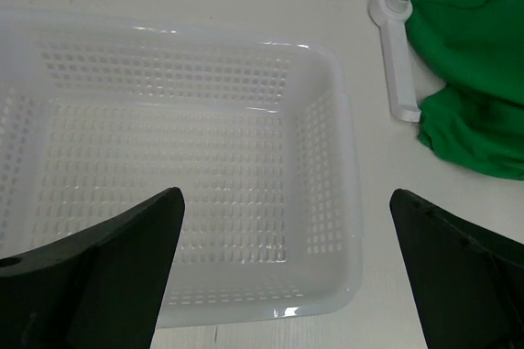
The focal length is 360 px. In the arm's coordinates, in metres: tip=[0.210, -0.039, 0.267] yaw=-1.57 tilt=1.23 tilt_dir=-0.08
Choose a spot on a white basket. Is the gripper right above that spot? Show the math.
White basket: at (123, 110)
Where the gripper would land: (238, 248)
Error right in the image ≈ -0.140 m
Error up in the image ≈ 0.148 m
Image right, in the arm's axes = (cos(yaw), sin(yaw)) = (cos(-1.57), sin(-1.57)) = (0.001, -1.000)
Image up, in the arm's axes = (-sin(yaw), cos(yaw)) = (1.000, 0.001)
Move = error right × image right + error up × image up = -0.140 × (0.001, -1.000) + 0.148 × (1.000, 0.001) = (0.148, 0.140) m
Target = tip + move = (0.210, -0.039) + (0.148, 0.140) = (0.358, 0.101) m
Length of the move = √(0.148² + 0.140²) = 0.204 m
Lined up (within 0.02 m)? 0.204 ≥ 0.02, so no
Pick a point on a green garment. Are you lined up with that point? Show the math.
Green garment: at (506, 44)
Where the gripper would land: (238, 248)
Error right in the image ≈ 0.321 m
Error up in the image ≈ 0.257 m
Image right, in the arm's axes = (cos(yaw), sin(yaw)) = (cos(-1.57), sin(-1.57)) = (0.001, -1.000)
Image up, in the arm's axes = (-sin(yaw), cos(yaw)) = (1.000, 0.001)
Move = error right × image right + error up × image up = 0.321 × (0.001, -1.000) + 0.257 × (1.000, 0.001) = (0.257, -0.321) m
Target = tip + move = (0.210, -0.039) + (0.257, -0.321) = (0.467, -0.360) m
Length of the move = √(0.257² + (-0.321)²) = 0.411 m
Lined up (within 0.02 m)? 0.411 ≥ 0.02, so no
